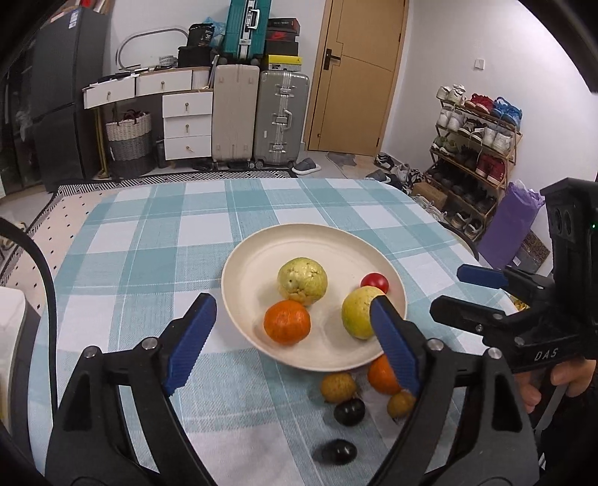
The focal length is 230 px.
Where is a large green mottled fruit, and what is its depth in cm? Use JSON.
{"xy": [302, 277], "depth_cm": 20.2}
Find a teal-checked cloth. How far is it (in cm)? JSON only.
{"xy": [152, 247], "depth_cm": 27.1}
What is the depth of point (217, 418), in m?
0.131
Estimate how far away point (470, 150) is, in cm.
123.4
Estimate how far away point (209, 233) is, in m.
0.312
